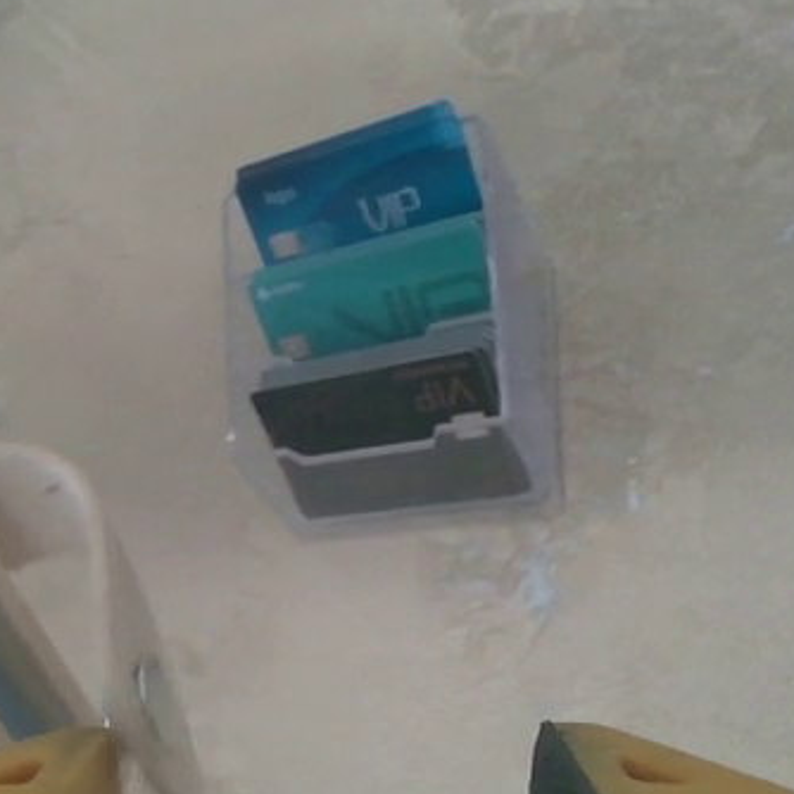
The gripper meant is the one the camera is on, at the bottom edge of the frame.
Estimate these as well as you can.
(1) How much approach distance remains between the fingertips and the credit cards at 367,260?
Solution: Approx. 237 millimetres.
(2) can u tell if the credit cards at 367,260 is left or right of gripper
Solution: I'd say right.
